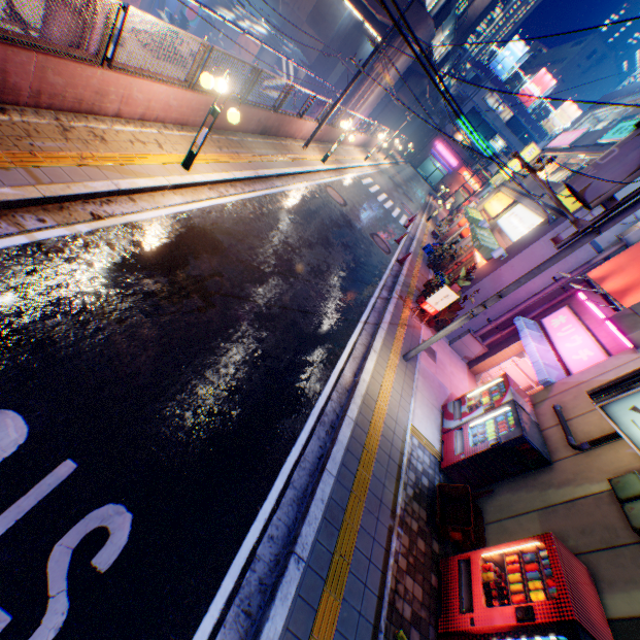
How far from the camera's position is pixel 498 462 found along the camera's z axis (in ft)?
23.6

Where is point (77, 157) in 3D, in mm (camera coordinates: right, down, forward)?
(-4436, -2988, 6017)

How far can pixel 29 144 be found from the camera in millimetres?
5476

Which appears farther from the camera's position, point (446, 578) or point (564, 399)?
point (564, 399)

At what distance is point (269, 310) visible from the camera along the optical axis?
24.4 feet

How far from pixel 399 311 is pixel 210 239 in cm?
718

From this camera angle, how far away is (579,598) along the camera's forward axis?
14.4ft

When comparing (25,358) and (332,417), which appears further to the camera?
(332,417)

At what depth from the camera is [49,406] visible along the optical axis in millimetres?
3787

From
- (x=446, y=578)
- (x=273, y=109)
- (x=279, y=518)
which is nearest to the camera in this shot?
(x=279, y=518)

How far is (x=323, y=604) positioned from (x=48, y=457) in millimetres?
3732

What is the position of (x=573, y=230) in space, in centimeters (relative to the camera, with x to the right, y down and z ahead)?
(819, -290, 1060)

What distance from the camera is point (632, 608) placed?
4443 mm

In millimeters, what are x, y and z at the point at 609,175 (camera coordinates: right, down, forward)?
(5659, -2822, 6398)

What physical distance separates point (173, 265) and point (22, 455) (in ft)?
12.5

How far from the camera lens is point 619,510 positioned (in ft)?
17.6

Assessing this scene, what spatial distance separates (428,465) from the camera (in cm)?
763

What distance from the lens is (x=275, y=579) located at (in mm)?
4243

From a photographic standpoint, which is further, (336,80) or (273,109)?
(336,80)

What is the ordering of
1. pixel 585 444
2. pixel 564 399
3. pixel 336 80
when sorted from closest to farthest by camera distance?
1. pixel 585 444
2. pixel 564 399
3. pixel 336 80

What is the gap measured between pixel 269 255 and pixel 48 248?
482cm

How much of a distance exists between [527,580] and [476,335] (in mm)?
9158

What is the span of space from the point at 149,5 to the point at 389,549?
145 feet
